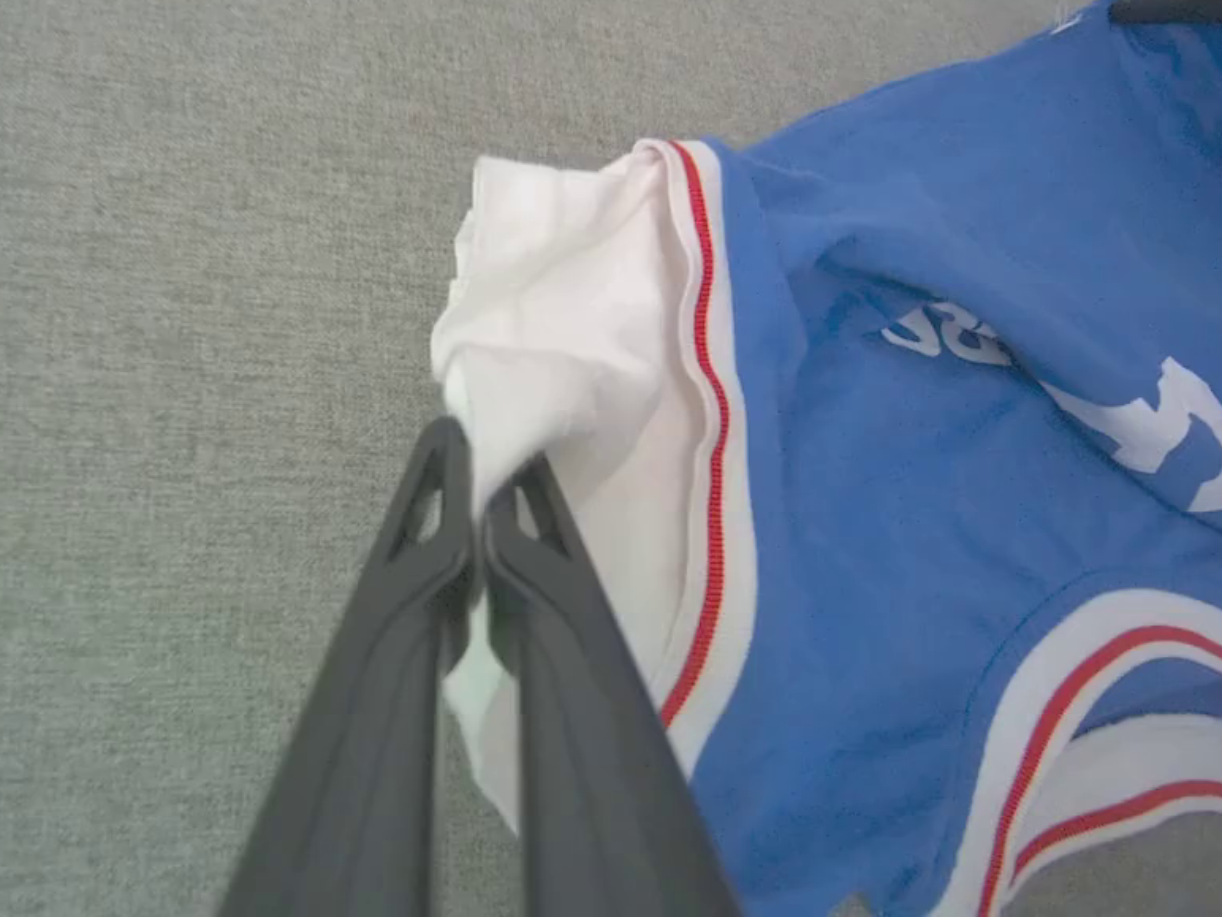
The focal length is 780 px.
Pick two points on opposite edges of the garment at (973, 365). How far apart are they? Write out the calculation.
Actual size ≈ 22.6 cm
Endpoints: (899, 81), (1098, 842)
Size in pixels = √((1098 - 899)² + (842 - 81)²) = 787 px
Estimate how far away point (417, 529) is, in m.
0.09
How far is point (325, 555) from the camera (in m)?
0.15
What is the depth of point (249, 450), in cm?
15.2
